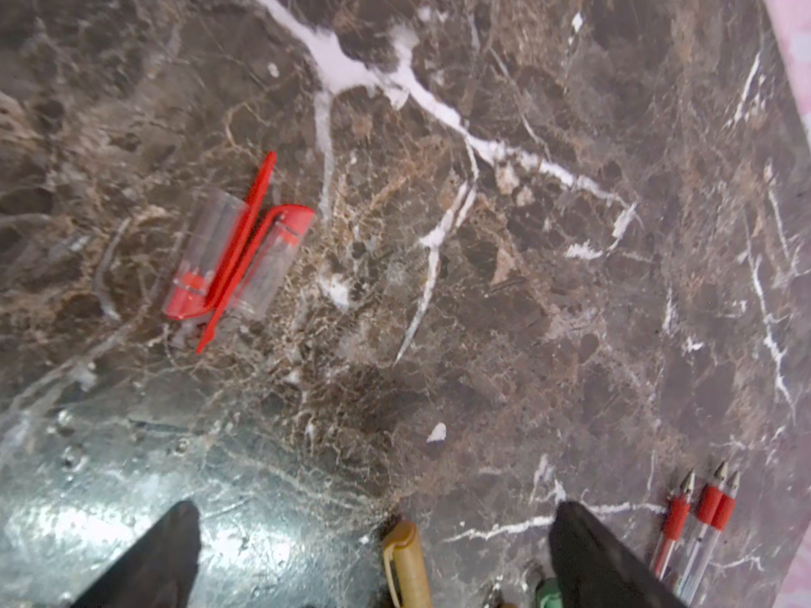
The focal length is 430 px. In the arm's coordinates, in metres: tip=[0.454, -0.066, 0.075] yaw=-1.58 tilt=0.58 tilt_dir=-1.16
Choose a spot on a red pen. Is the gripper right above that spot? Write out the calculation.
Red pen: at (679, 506)
Where the gripper would land: (282, 398)
Offset right in the picture ≈ 0.301 m
Offset up in the picture ≈ -0.163 m
Picture right, in the arm's axes = (cos(yaw), sin(yaw)) = (cos(-1.58), sin(-1.58)) = (-0.009, -1.000)
Picture up, in the arm's axes = (-sin(yaw), cos(yaw)) = (1.000, -0.009)
Move = offset right × picture right + offset up × picture up = 0.301 × (-0.009, -1.000) + (-0.163) × (1.000, -0.009) = (-0.166, -0.300) m
New position = tip + move = (0.454, -0.066) + (-0.166, -0.300) = (0.288, -0.366) m
Distance to move = √((-0.166)² + (-0.300)²) = 0.343 m
Lined up (within 0.02 m)? 0.343 ≥ 0.02, so no
